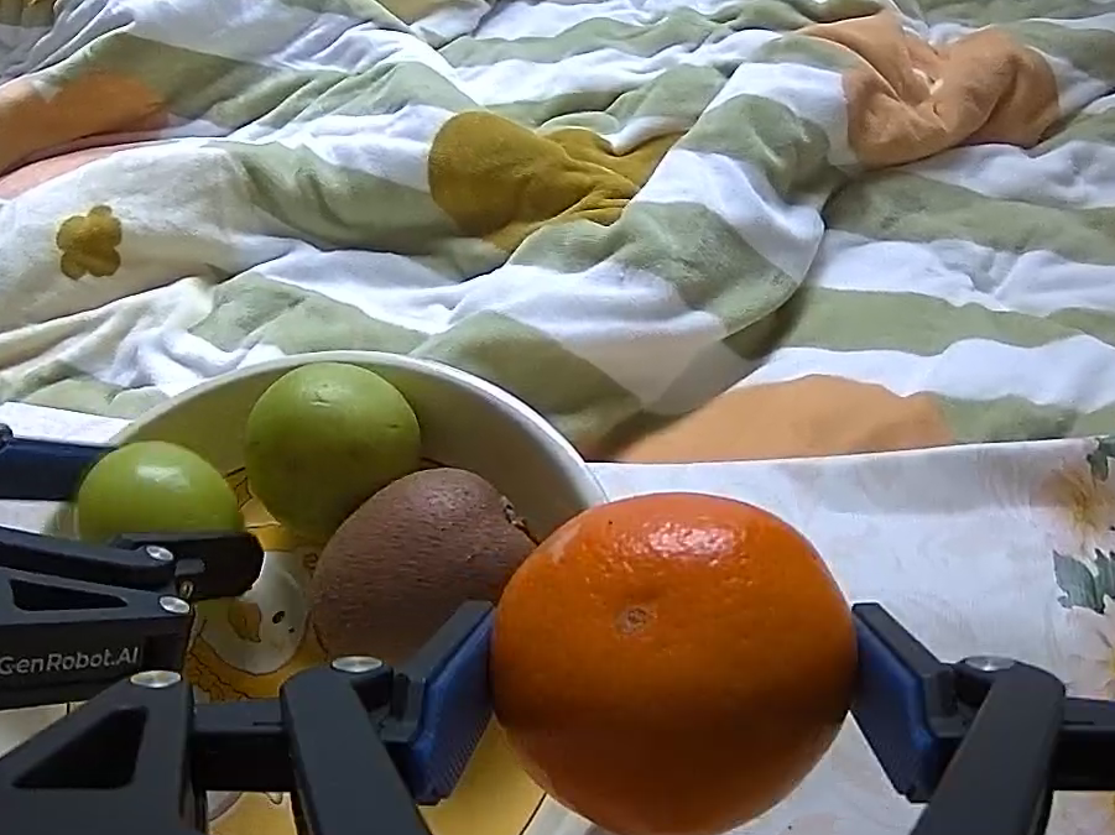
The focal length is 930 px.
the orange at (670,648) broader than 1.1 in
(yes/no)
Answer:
yes
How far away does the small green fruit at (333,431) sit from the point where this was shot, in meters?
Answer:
around 0.236 m
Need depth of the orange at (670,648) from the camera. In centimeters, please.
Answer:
around 11.0 cm
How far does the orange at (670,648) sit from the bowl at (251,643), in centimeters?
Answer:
around 18.2 cm
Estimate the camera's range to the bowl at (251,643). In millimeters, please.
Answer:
around 241 mm
